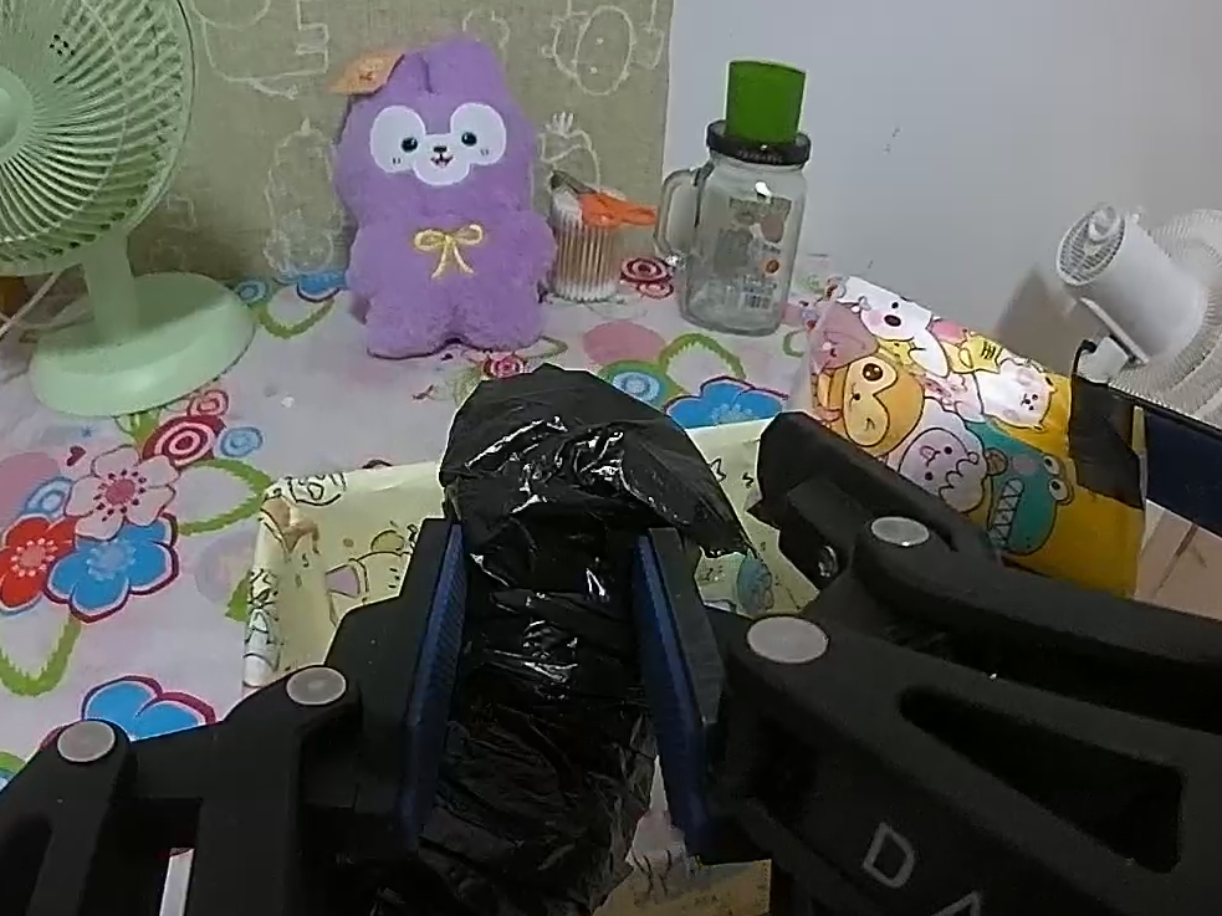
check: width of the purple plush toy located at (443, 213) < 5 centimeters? no
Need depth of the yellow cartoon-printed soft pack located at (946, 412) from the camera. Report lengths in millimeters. 118 millimeters
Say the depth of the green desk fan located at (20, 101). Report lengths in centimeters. 29.0 centimeters
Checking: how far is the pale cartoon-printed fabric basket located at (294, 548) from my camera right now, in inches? 9.3 inches
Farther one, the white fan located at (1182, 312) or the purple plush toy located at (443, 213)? the white fan
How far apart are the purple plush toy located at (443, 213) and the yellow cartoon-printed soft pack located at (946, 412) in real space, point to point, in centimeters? 39.0 centimeters
